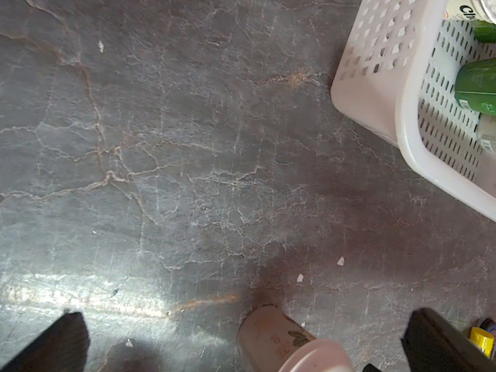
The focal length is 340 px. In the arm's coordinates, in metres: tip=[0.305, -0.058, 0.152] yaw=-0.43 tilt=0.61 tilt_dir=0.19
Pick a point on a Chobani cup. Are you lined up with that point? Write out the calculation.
Chobani cup: pixel (298, 368)
Going straight down, the gripper lands at: (139, 194)
Offset right in the image ~ 0.080 m
Offset up in the image ~ -0.100 m
Image right, in the arm's axes = (cos(yaw), sin(yaw)) = (cos(-0.43), sin(-0.43)) = (0.909, -0.417)
Image up, in the arm's axes = (-sin(yaw), cos(yaw)) = (0.417, 0.909)
Move = offset right * image right + offset up * image up = 0.080 * (0.909, -0.417) + (-0.100) * (0.417, 0.909) = (0.031, -0.124) m
Goal = tip + move = (0.305, -0.058) + (0.031, -0.124) = (0.336, -0.182) m
Distance to move = sqrt(0.031**2 + (-0.124)**2) = 0.128 m
Lined up (within 0.02 m)? 0.128 >= 0.02, so no
